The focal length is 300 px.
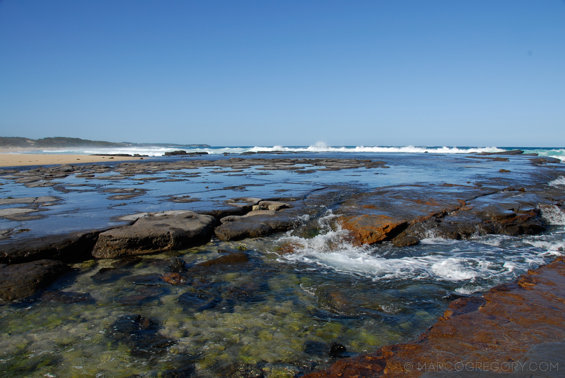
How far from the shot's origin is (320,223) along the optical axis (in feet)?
22.9

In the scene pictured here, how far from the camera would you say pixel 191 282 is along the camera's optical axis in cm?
423

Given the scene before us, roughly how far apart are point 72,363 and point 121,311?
2.81 ft

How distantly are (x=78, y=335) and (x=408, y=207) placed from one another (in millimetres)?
7214

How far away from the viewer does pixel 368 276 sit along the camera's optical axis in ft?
14.7

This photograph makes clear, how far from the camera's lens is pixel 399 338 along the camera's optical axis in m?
2.94

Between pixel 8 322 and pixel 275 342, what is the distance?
9.49 feet

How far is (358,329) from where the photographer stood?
311 centimetres

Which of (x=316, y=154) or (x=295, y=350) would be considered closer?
(x=295, y=350)

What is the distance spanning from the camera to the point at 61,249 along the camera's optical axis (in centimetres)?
495

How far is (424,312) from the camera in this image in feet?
11.2

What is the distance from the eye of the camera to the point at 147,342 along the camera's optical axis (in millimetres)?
2910

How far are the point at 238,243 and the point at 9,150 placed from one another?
240 ft

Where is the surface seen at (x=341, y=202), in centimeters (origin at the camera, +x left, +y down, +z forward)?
(-176, 41, 887)

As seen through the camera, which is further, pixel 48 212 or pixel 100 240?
pixel 48 212

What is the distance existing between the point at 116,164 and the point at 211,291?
28.3 m

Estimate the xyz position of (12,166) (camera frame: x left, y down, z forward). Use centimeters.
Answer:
(2206, -184, 2423)

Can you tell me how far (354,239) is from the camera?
19.6 ft

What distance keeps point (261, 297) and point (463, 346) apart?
2240mm

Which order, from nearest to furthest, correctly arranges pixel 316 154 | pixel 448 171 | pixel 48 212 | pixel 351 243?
pixel 351 243 → pixel 48 212 → pixel 448 171 → pixel 316 154

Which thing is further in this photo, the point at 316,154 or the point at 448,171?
the point at 316,154

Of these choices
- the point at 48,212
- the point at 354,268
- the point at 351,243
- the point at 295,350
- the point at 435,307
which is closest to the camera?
the point at 295,350

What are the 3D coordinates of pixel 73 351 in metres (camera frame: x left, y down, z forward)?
(1.94, 1.51, 2.76)
